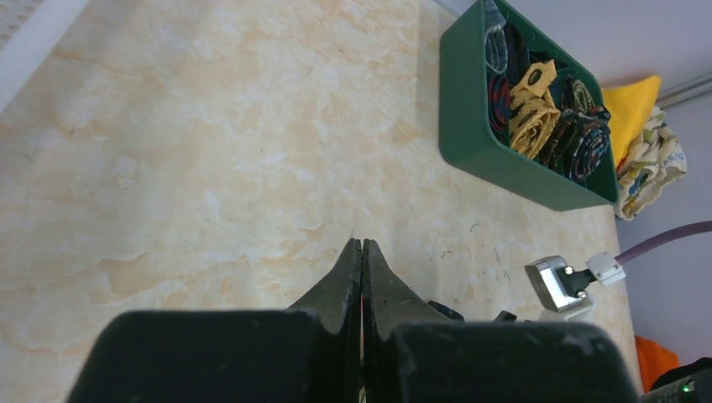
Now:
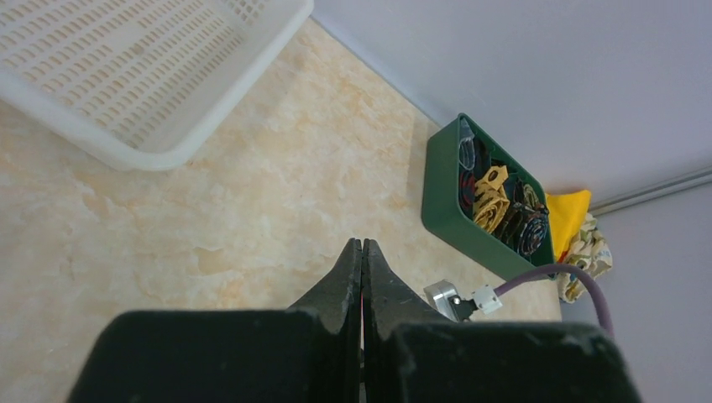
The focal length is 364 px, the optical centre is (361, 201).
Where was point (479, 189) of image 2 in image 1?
[517, 99]
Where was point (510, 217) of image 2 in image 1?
[560, 134]
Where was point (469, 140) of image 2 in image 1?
[499, 29]
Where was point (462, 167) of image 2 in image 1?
[490, 70]
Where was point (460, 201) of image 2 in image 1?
[491, 120]
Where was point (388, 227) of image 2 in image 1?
[394, 169]
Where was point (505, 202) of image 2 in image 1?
[554, 114]
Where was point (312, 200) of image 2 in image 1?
[280, 152]
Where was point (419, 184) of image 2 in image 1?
[433, 101]
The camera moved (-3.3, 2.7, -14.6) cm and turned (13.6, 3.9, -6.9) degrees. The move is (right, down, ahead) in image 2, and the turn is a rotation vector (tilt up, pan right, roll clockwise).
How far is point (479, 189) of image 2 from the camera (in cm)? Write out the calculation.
Match in image 1: (517, 99)
Lens distortion: small
Corrected for the turn = (517, 99) rotated by (-13.6, -3.9, 6.9) degrees = (490, 206)
Parallax in y = 206 - 189 = 17 px
Pixels from centre = 206 - 201 = 5 px
Depth = (focal length · move down - pixels from centre · move ahead) / parallax = (364 · 2.7 - 5 · (-14.6)) / 17 = (982.8 - (-73)) / 17 = 1055.8 / 17 = 62.1 cm
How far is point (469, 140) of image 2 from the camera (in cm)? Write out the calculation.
Match in image 1: (499, 29)
Lens distortion: small
Corrected for the turn = (499, 29) rotated by (-13.6, -3.9, 6.9) degrees = (475, 142)
Parallax in x = 475 - 469 = 6 px, too small to triangulate
Depth by eye ≈ 65.0 cm
